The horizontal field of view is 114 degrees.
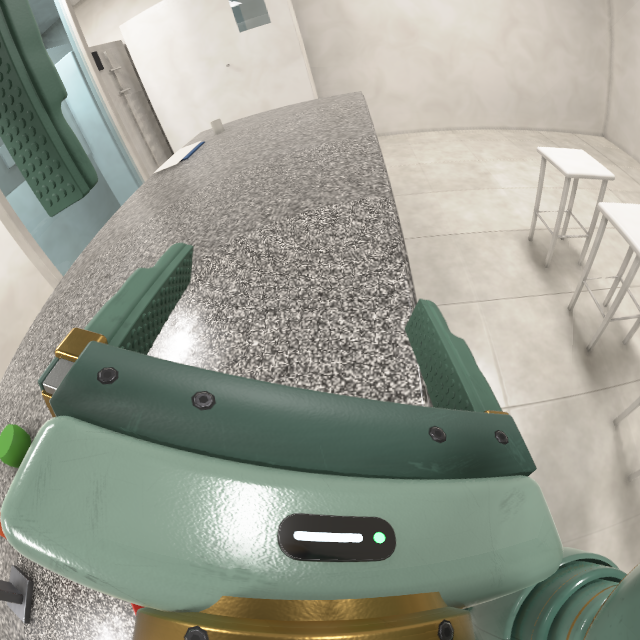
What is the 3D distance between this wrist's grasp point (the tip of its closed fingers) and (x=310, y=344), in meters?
0.35

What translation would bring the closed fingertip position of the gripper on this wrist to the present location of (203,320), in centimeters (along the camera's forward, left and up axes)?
(44.2, 21.8, -1.6)

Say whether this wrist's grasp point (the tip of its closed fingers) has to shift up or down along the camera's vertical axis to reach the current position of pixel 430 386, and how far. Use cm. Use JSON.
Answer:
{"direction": "down", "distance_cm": 4.3}

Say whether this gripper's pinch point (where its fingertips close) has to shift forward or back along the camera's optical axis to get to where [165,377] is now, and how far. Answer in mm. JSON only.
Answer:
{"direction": "back", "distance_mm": 93}

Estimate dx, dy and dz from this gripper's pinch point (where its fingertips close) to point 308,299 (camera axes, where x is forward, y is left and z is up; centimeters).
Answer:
(41.1, 1.4, 2.1)

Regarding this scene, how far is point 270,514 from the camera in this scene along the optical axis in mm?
42

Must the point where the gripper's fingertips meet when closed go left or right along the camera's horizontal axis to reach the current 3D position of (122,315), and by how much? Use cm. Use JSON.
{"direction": "left", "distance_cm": 5.4}

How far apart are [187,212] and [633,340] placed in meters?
2.12

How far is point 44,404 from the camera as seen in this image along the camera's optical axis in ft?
1.81

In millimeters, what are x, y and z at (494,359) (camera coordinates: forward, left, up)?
(1299, -786, -178)

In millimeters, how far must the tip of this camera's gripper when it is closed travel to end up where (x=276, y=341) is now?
374

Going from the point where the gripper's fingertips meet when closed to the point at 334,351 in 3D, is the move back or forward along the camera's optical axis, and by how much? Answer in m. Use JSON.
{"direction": "forward", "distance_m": 0.326}

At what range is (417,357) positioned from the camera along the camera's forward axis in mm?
145

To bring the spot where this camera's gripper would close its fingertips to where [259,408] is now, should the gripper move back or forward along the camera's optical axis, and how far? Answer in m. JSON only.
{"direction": "back", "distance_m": 0.092}

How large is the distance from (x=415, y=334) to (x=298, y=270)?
0.49m

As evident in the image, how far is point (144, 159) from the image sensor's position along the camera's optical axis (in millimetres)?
3006

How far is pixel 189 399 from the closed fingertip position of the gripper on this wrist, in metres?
0.10

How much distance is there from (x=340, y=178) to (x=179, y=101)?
10.555 ft

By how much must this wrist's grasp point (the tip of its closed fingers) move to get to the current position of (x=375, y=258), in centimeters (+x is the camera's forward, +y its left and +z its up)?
(44.2, -11.1, 10.1)

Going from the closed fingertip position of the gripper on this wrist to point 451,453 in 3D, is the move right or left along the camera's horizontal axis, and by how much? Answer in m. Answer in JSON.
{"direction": "right", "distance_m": 0.035}
